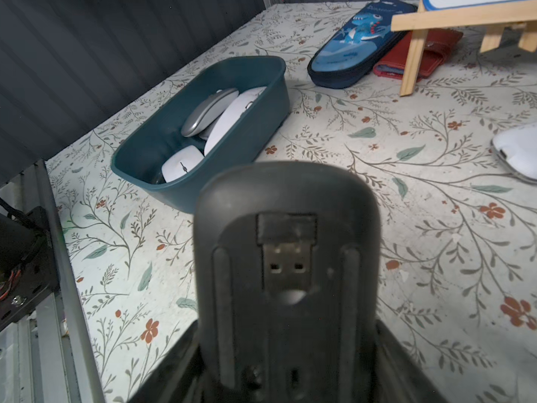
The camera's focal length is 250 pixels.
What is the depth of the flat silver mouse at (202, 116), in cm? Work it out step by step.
Real size ≈ 9.9 cm
Endpoints: (183, 136), (231, 88)
Apparent size = sqrt((231 - 183)^2 + (136 - 88)^2) = 68 px
Distance = focal length * real size / apparent size = 250 * 9.9 / 68 = 36.4 cm
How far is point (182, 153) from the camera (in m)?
0.348
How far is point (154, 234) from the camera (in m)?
0.308
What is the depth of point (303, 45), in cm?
51.3
